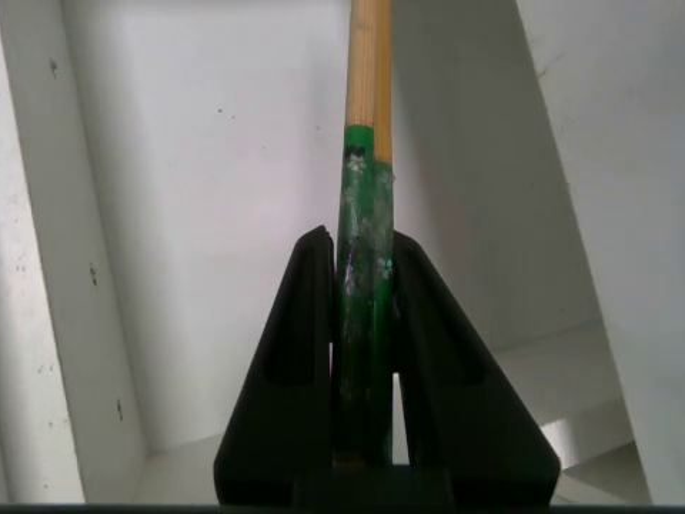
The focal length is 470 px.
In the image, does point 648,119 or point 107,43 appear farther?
point 107,43

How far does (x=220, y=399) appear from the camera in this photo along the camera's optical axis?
27.6 centimetres

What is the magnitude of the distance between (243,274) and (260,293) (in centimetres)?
1.6

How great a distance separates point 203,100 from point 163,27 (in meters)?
0.054

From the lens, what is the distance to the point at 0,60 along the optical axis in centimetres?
13.7

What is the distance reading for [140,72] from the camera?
0.944 feet

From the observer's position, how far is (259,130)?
0.988 ft

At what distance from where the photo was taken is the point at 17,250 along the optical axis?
131 mm

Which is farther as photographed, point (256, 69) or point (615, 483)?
point (256, 69)

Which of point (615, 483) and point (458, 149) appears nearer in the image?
point (615, 483)

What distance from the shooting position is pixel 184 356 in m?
0.274

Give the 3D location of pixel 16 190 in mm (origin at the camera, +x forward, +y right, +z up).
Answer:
(133, -96, 20)

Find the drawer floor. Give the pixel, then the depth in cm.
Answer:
(214, 213), 28.8 cm

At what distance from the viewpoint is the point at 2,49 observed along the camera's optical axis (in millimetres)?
137

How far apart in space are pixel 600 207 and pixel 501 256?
0.196 metres

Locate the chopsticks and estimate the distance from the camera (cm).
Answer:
(368,86), 11.8 cm

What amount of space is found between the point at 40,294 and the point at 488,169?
296mm

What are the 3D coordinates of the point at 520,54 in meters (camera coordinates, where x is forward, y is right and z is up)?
(0.360, 0.135, 0.155)

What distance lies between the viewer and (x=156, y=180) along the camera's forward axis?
0.282m
